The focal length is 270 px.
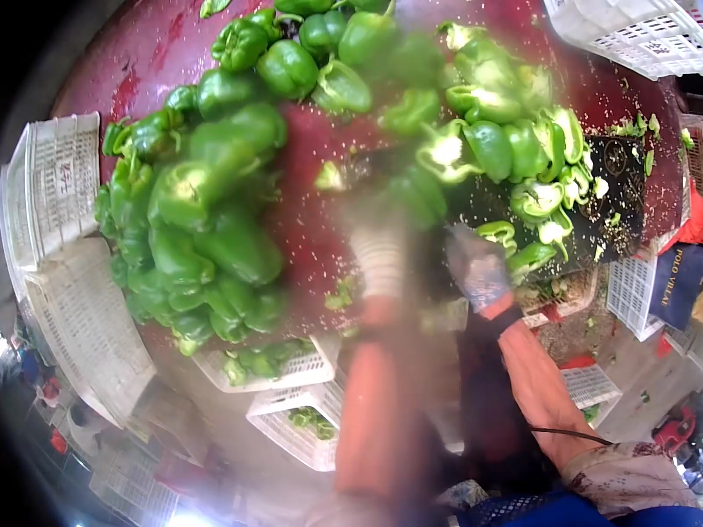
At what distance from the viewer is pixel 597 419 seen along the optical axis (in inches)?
34.13

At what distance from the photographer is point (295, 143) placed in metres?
0.41

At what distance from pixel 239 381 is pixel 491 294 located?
2.481ft

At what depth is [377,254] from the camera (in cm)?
32.5

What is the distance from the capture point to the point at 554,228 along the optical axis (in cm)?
35.9

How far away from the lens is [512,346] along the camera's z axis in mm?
287

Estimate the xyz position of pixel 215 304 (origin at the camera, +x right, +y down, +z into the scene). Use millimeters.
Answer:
(-215, 62, 383)

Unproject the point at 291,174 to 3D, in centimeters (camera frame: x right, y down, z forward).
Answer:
(-10.4, -14.9, 43.2)

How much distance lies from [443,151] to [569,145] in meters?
0.23

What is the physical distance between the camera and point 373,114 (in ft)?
1.26

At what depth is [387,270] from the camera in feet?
1.06

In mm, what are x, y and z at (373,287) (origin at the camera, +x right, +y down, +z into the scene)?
(26, 29, 328)

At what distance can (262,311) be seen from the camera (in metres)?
0.46

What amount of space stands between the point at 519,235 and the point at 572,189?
13.6 centimetres

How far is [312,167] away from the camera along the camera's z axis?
1.389 feet
